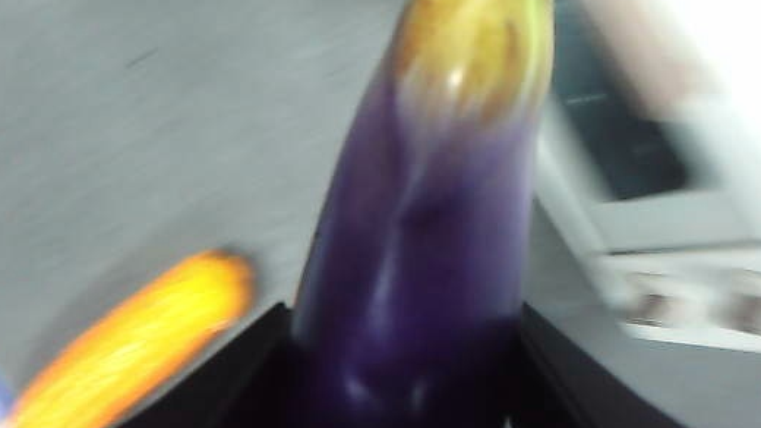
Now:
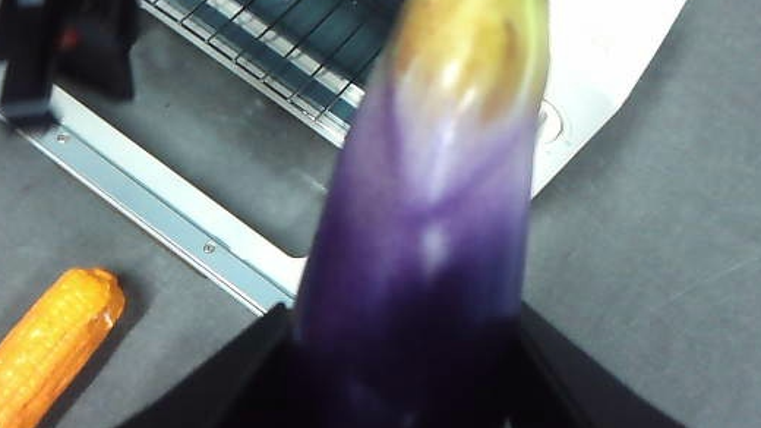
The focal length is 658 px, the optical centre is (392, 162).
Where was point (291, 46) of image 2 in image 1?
hidden
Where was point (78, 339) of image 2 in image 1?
[192, 342]
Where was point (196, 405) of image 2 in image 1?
on the gripper
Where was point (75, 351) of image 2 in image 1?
[186, 352]
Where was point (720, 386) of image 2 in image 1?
out of view
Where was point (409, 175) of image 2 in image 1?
moved
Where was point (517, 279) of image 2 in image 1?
on the gripper
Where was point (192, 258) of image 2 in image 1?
hidden
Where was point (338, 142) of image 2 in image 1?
hidden
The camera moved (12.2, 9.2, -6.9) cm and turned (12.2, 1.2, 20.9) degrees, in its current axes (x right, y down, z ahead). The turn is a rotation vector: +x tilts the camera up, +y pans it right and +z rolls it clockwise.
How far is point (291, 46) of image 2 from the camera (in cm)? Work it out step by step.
Same point in image 1: hidden, so can't triangulate
Estimated depth ~ 49.3 cm
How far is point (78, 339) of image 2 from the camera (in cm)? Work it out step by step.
Same point in image 1: (192, 342)
Lens distortion: small
Without the rotation = (192, 342) rotated by (-12.2, -1.2, -20.9) degrees = (269, 575)
Shift in y = 575 - 339 = 236 px
Pixels from centre = 575 - 162 = 413 px
Depth = (focal length * move down - pixels from centre * move ahead) / shift = (658 * 9.2 - 413 * (-6.9)) / 236 = (6053.6 - (-2849.7)) / 236 = 8903.3 / 236 = 37.7 cm
